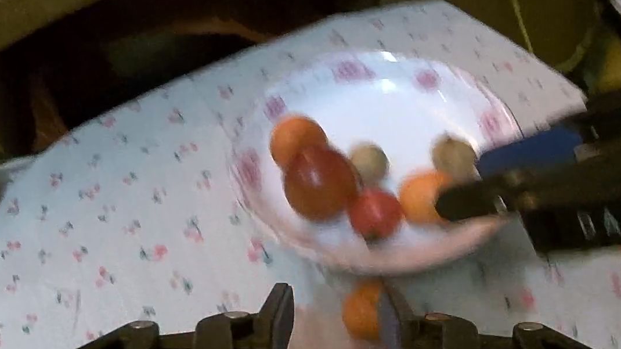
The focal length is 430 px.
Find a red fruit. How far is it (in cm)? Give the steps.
Pixel: (375, 214)
Edge pixels: (357, 233), (394, 196)
Size in the image = sqrt((394 - 357)^2 + (233 - 196)^2) = 52 px
Real size ≈ 2.8 cm
Depth = focal length * real size / size in the image = 430 * 2.8 / 52 = 23.2 cm
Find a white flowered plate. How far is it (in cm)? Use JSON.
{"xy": [401, 104], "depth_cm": 31.0}
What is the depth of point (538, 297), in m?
0.218
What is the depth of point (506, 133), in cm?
25.8
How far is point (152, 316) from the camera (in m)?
0.222
